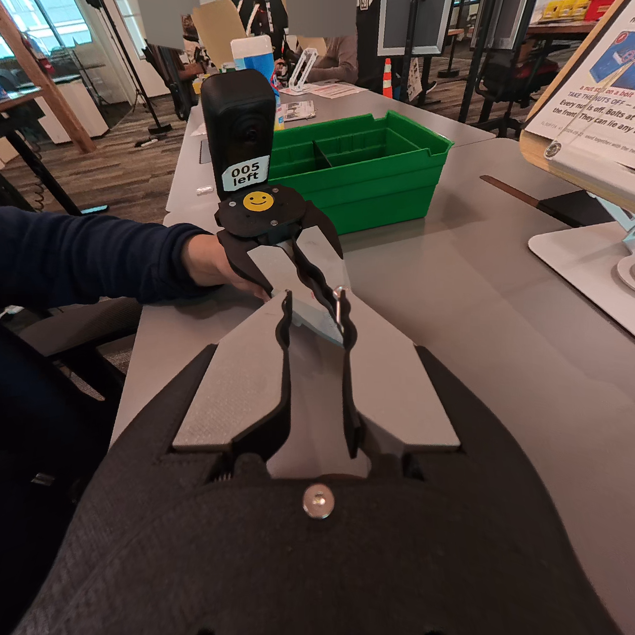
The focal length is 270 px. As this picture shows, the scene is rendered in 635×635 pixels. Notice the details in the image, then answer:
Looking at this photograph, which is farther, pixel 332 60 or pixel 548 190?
pixel 332 60

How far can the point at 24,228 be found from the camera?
0.305m

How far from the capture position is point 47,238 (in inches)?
12.19

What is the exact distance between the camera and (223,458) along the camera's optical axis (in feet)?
0.203

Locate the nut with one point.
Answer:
(339, 291)

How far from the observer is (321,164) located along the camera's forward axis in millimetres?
455

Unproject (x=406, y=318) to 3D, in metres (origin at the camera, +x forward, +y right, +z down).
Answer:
(0.287, 0.096, 0.002)

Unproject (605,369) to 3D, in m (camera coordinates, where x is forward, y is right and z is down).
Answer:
(0.228, 0.246, 0.044)

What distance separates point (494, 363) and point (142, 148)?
502.1 centimetres

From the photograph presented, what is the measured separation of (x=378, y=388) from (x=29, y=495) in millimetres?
338

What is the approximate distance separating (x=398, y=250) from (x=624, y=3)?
0.886 feet

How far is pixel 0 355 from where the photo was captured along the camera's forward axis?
0.261m

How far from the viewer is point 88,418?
315 millimetres

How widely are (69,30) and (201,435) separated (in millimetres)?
7285

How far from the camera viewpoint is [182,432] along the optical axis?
6.5cm

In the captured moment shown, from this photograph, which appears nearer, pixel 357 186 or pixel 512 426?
pixel 512 426

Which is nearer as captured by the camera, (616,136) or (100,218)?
(616,136)

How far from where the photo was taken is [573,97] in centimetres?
24.9
